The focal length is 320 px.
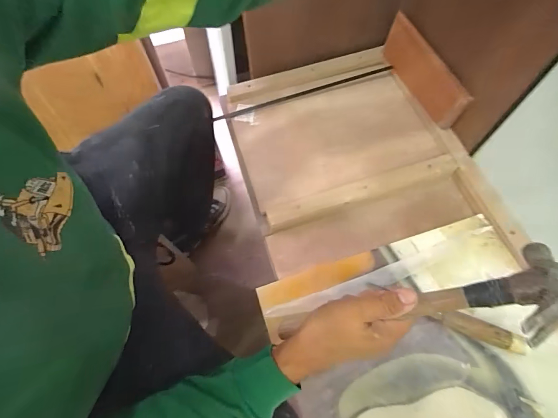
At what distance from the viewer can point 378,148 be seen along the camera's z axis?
0.632 metres

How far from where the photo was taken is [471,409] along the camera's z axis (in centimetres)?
43.3

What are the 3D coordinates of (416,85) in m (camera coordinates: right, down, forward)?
(0.295, -0.266, 0.679)

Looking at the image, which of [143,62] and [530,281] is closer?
[530,281]

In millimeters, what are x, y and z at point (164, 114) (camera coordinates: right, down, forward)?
(-218, -179, 599)

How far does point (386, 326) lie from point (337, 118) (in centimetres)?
46.4

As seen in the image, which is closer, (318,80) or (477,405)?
(477,405)

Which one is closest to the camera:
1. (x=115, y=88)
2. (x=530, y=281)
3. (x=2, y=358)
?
(x=2, y=358)

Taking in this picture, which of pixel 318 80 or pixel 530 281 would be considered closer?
pixel 530 281

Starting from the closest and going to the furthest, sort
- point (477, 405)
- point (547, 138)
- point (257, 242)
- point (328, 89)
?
1. point (477, 405)
2. point (547, 138)
3. point (328, 89)
4. point (257, 242)

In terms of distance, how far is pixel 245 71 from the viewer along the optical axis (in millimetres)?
820

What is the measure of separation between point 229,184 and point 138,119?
0.511m

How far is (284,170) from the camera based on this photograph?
62.6cm

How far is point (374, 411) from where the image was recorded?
1.439ft

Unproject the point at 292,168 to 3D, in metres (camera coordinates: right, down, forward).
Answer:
(0.028, -0.080, 0.626)

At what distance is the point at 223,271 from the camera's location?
0.965 m

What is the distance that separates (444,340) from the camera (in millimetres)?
473

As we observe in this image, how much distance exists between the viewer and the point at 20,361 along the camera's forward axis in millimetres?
215

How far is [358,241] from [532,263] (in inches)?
11.37

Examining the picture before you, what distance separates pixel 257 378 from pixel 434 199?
0.447m

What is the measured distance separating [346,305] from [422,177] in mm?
365

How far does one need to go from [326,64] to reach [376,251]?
44.5 cm

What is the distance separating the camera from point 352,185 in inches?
23.26
